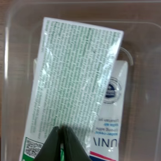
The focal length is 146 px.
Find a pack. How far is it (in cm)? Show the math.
Location: (71, 80)
Edges: (32, 86), (102, 99)
Size in pixels = √((102 - 32)² + (99 - 86)²) = 71 px
Real size ≈ 5.6 cm
Distance = focal length × real size / size in pixels = 146 × 5.6 / 71 = 11.5 cm
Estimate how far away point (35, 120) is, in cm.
11.8
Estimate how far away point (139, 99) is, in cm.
19.0
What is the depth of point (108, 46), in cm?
10.5
